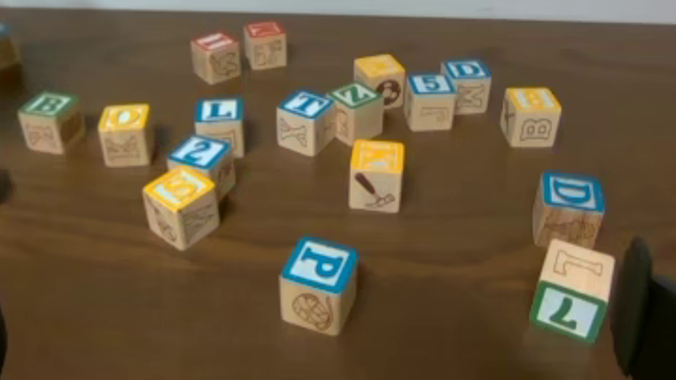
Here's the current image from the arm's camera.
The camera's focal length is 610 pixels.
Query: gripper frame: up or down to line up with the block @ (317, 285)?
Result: Down
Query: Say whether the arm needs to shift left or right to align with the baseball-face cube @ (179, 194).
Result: Left
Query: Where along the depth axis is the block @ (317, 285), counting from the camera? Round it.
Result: About 28 cm
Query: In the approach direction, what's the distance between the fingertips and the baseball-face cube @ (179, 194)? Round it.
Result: About 21 cm
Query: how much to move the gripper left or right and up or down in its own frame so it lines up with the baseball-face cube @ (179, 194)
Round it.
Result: 7 cm to the left, then 11 cm down
